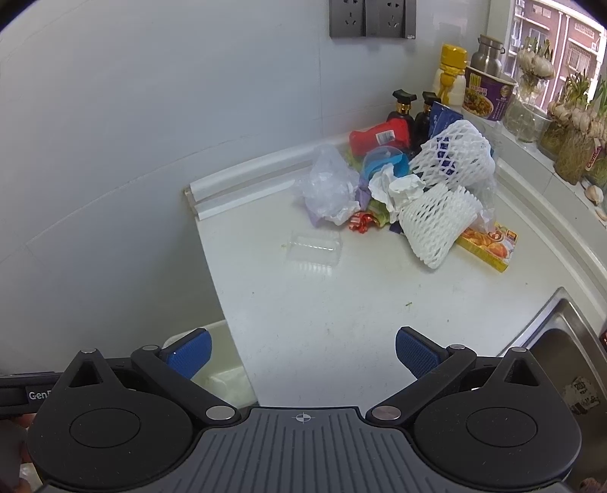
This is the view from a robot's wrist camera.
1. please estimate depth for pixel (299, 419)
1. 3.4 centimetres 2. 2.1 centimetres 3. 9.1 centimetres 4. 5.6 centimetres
4
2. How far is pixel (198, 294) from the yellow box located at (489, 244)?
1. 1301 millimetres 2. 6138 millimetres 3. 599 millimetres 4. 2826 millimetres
3
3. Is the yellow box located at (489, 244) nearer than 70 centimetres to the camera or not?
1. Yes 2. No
1
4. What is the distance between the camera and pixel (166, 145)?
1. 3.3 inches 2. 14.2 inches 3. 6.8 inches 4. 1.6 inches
2
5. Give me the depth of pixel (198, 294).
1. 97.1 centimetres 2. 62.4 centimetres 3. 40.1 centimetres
2
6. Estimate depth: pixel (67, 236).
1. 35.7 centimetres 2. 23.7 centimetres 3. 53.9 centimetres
1
